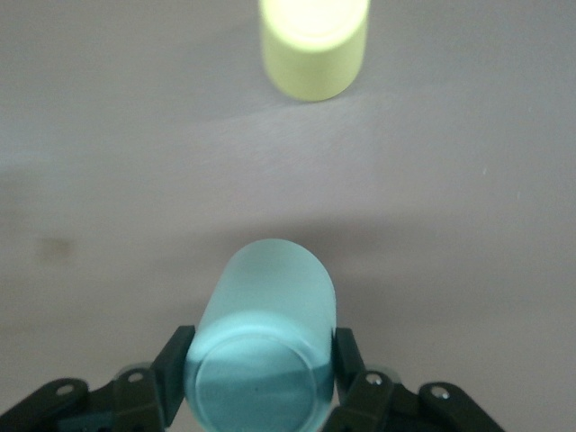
Let me know the depth of the surface at (151, 23). [inches]
It's roughly 10.4 inches from the lens.
The surface at (161, 220) is how far from the camera? [inches]
Roughly 11.1 inches.
What is the direct line distance between the surface at (295, 202) and the surface at (161, 220)? [inches]
Close to 4.3 inches.
Can you tell how far the surface at (500, 31) is from the camera? [inches]
That's 10.0 inches.
